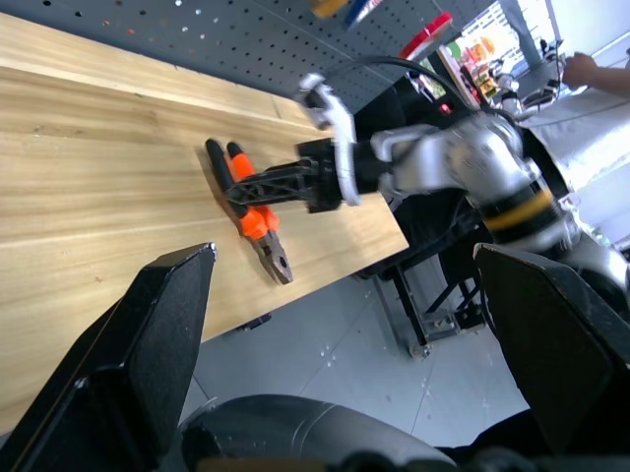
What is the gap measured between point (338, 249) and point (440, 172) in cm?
19.2

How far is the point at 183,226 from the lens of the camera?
0.320 metres

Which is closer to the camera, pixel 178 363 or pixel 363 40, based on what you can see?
pixel 178 363

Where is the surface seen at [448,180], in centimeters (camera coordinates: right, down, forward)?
(11.4, -4.9, 33.2)

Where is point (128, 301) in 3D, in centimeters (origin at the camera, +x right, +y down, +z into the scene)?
(-3.4, 1.2, 7.1)

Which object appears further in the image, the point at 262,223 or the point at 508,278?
the point at 262,223

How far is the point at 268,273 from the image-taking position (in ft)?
1.203

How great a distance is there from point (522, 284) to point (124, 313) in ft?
0.266

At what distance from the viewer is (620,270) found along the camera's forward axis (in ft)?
1.056

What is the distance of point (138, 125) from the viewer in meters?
0.337

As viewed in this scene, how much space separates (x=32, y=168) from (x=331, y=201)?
226mm

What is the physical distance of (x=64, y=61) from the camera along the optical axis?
30.9 cm

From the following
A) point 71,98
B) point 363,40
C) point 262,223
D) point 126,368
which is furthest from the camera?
point 363,40

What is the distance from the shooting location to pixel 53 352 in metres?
0.208

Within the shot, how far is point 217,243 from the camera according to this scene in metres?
0.338

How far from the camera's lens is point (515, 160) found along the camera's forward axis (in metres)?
0.310

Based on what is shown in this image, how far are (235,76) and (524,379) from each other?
0.502 m

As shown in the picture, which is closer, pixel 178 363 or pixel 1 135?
pixel 178 363

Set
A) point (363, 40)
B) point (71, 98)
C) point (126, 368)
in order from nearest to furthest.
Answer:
point (126, 368) < point (71, 98) < point (363, 40)

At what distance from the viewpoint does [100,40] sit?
0.355 metres

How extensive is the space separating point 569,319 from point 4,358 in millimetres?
239

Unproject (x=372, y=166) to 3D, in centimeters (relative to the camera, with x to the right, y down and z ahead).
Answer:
(5.1, -6.3, 34.2)

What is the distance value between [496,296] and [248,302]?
0.851 feet
